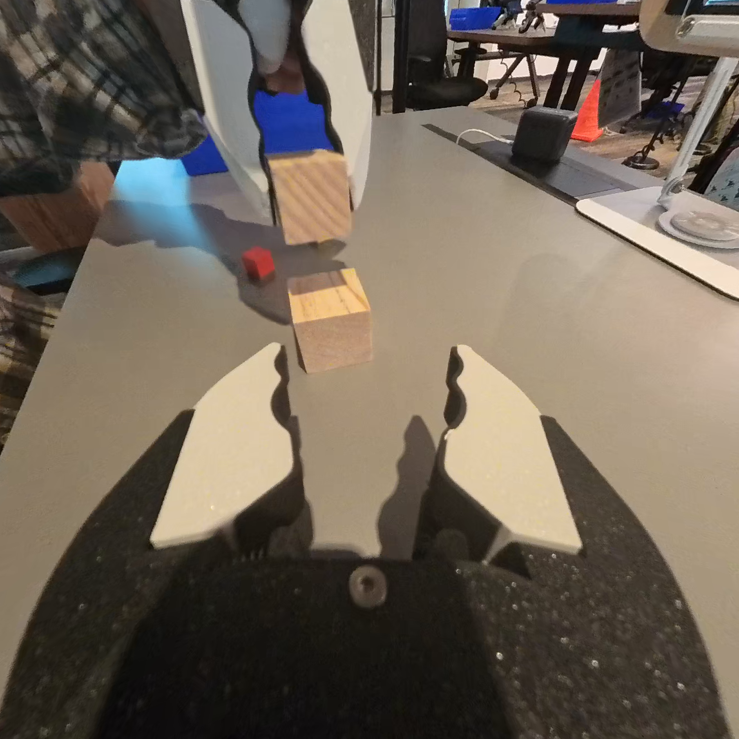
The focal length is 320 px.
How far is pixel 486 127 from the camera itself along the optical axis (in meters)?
0.642

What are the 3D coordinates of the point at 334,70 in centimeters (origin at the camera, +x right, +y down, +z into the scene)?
(-1.7, -15.0, 15.8)

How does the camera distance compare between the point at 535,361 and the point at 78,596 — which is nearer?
the point at 78,596

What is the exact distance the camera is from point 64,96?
238 mm

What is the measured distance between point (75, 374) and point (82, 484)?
0.332 ft

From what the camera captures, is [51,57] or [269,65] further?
[51,57]

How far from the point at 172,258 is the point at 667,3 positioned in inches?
21.46

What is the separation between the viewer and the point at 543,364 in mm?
236

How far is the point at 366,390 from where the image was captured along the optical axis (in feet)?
0.738

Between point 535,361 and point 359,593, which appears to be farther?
point 535,361

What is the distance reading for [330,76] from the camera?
159 mm

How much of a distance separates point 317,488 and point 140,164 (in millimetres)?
670

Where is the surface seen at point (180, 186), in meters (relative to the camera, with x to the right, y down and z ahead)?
(-0.287, -0.278, 0.482)

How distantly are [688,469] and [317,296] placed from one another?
247mm

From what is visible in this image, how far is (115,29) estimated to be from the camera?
205 millimetres

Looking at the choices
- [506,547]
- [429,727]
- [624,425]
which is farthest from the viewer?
[624,425]

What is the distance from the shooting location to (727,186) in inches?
46.98

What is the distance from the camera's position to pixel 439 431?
0.203m

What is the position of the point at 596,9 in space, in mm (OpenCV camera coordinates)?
(1020, -1613, 1406)

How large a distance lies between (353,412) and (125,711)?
17.7 centimetres

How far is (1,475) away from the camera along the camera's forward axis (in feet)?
0.626

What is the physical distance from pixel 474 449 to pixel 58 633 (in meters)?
0.081

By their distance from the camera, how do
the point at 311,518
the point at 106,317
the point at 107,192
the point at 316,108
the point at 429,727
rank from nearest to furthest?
the point at 429,727
the point at 311,518
the point at 106,317
the point at 316,108
the point at 107,192
